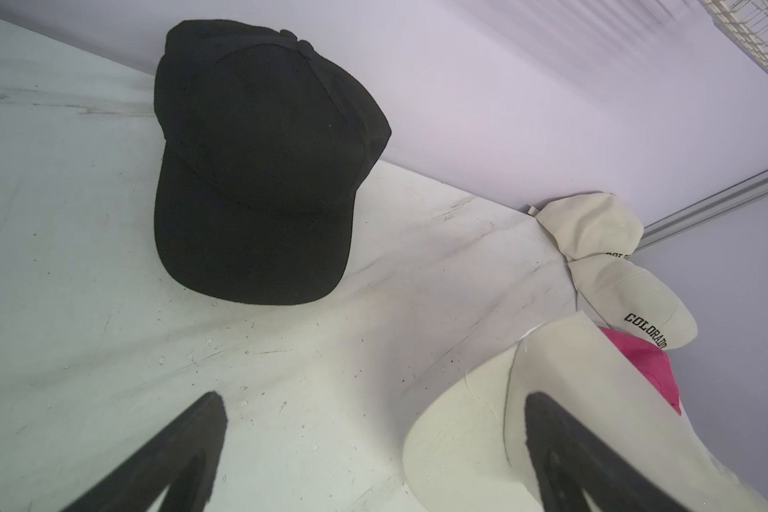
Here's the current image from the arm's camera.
**Question:** Where is the black cap at x=278, y=131 left-right relative to the gripper fingers, and how far? Tell me briefly.
**Answer:** Should be 8.0 cm to the left.

**Question:** Would the black cap at x=278, y=131 remain out ahead of the end effector after it moves 40 cm forward?
**Answer:** No.

